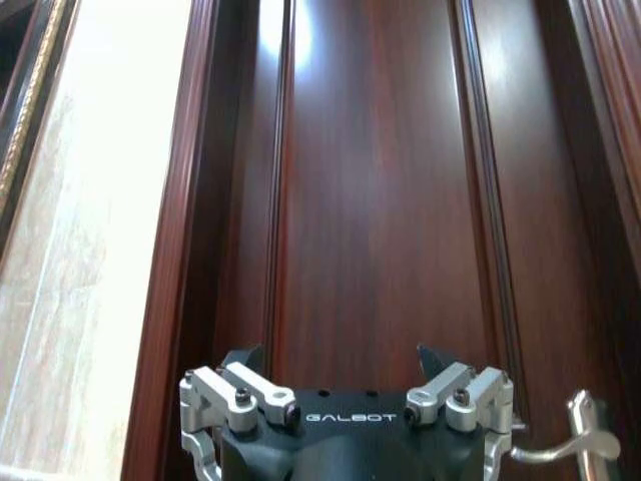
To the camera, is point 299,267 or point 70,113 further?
point 70,113

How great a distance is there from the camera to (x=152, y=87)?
0.843m

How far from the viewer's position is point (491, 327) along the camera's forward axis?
497mm

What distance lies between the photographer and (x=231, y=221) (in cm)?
73.7

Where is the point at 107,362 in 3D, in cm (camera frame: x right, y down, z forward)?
(-42.2, 17.5, 63.9)

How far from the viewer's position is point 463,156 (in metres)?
0.585

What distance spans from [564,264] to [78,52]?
1.231m

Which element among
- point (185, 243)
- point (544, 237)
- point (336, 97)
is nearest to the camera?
point (544, 237)

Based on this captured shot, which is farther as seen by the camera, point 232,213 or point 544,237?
point 232,213

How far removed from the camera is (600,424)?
41.6 centimetres

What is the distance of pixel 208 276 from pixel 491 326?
523mm

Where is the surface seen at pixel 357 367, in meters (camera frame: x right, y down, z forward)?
(0.061, 0.158, 0.554)

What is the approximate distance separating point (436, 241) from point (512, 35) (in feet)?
1.102

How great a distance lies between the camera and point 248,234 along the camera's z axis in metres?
0.710

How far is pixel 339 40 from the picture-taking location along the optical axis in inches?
30.42

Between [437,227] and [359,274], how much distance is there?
15.1cm

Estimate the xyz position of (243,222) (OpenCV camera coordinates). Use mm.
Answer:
(-173, -36, 724)

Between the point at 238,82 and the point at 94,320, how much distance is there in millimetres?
531

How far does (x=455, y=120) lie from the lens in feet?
2.001

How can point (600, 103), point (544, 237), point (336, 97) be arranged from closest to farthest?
point (600, 103)
point (544, 237)
point (336, 97)

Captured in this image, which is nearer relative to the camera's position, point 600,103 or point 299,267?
point 600,103

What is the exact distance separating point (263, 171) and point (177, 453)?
45.0 cm

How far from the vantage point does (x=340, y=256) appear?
62.0 centimetres
